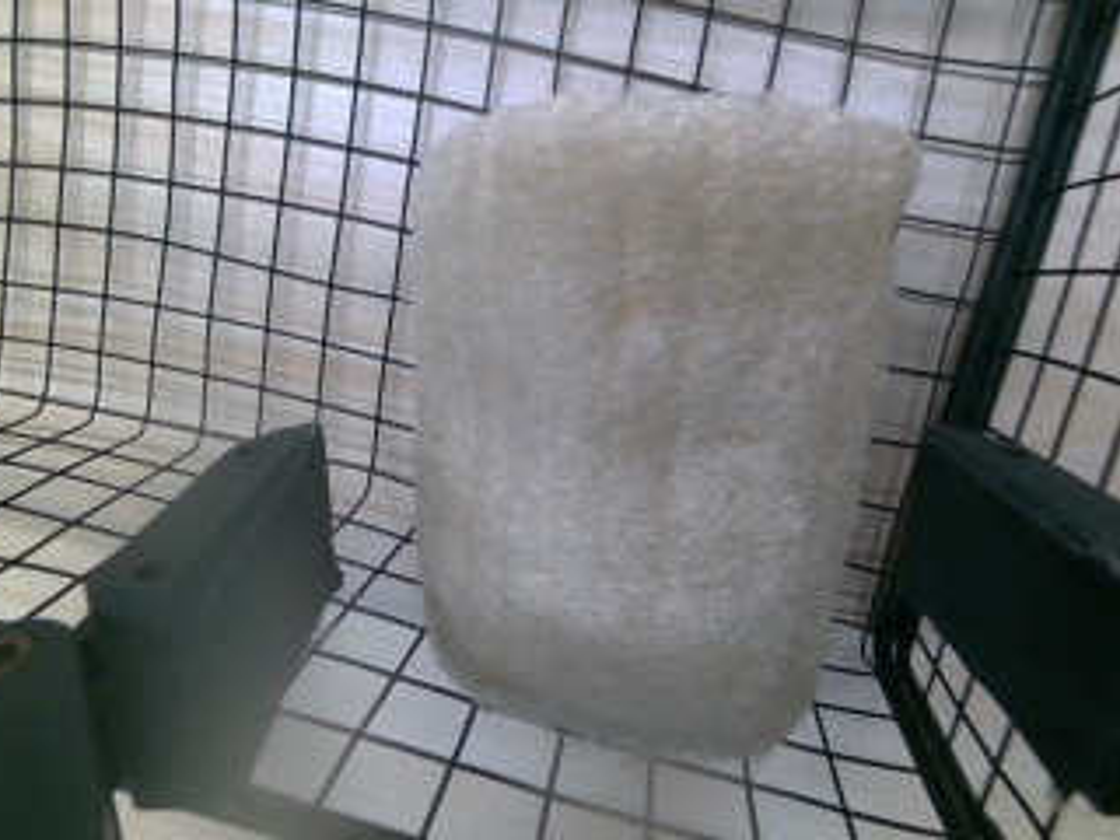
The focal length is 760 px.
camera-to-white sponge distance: 3 in
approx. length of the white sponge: 3 in
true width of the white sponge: 2 in
